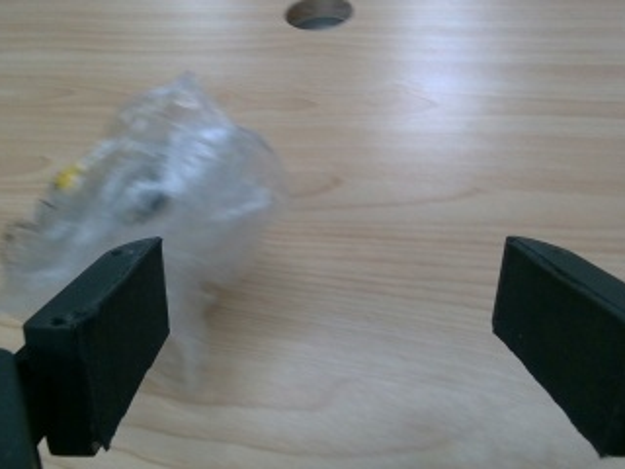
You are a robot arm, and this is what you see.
[request] In this picture, how far from the camera is the spot at 10,165?
1. 37.0 centimeters
2. 23.8 centimeters
3. 9.9 centimeters
4. 15.4 centimeters
[reply] 2
[request] What's the distance from my viewpoint to the spot at 231,323?
1. 79.9 centimeters
2. 37.0 centimeters
3. 17.1 centimeters
4. 7.9 centimeters
[reply] 3
[request] Please verify whether the lens is less than 60 centimeters from the spot at 440,20.
1. Yes
2. No
[reply] 1
[request] Tell me the distance from the viewpoint to the spot at 524,247.
1. 16.8 centimeters
2. 4.5 centimeters
3. 8.7 centimeters
[reply] 3
[request] Give me the direct distance from the spot at 440,20 to the spot at 399,65.
1. 12.8 centimeters
2. 2.7 centimeters
3. 5.9 centimeters
4. 1.2 centimeters
[reply] 3
[request] depth of the spot at 399,65 relative to the spot at 459,137, how much more
1. 7.5 centimeters
2. 4.0 centimeters
[reply] 2
[request] please estimate depth for the spot at 362,278
1. 8.9 centimeters
2. 18.0 centimeters
3. 4.5 centimeters
4. 36.0 centimeters
[reply] 2
